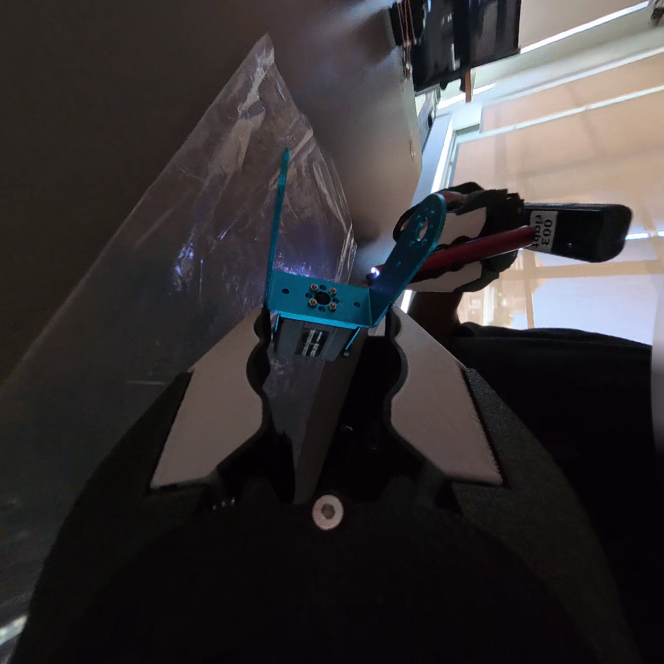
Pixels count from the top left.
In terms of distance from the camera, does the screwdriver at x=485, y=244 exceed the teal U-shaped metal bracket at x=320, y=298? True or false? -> True.
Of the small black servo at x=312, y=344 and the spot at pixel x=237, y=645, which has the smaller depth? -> spot at pixel x=237, y=645
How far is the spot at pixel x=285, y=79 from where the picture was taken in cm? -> 19.4
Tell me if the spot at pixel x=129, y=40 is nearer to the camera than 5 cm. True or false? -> False.
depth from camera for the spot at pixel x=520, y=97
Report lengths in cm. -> 397.1
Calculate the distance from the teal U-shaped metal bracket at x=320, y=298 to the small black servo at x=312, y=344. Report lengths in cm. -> 2.8
